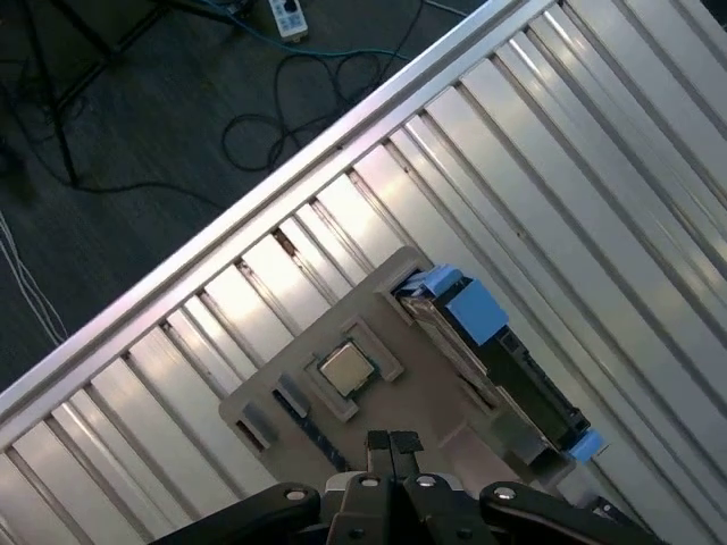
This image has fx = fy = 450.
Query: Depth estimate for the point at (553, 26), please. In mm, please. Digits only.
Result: 391
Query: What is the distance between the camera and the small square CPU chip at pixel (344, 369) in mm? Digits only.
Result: 352
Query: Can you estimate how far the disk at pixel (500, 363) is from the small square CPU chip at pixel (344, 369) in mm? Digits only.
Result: 157
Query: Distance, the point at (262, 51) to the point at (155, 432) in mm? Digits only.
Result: 1150
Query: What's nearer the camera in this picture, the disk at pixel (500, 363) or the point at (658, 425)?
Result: disk at pixel (500, 363)
